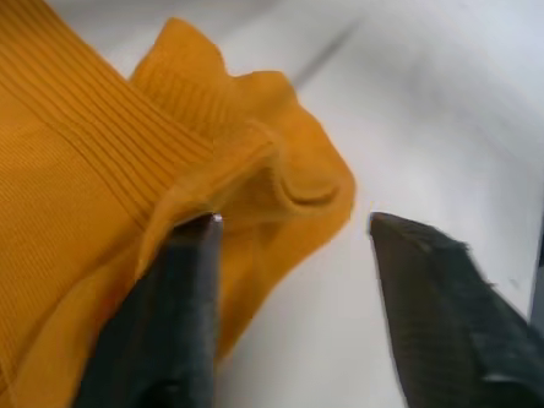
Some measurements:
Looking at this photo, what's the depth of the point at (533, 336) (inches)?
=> Around 2.5 inches.
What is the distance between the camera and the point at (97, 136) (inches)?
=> The point at (97, 136) sits about 5.9 inches away.
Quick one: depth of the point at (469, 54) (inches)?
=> That's 13.0 inches.
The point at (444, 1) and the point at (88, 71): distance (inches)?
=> Somewhere around 11.7 inches.
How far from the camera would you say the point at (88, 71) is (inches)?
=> About 6.4 inches from the camera.
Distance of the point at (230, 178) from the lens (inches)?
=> It's 4.0 inches away.
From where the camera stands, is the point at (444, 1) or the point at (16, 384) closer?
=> The closer one is the point at (16, 384).
